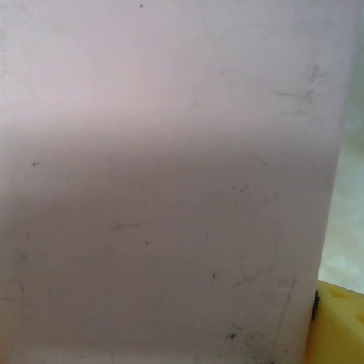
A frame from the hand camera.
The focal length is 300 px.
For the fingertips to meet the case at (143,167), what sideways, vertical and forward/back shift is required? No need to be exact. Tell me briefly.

Estimate: 0.00 metres to the left, 0.05 metres up and 0.01 metres back.

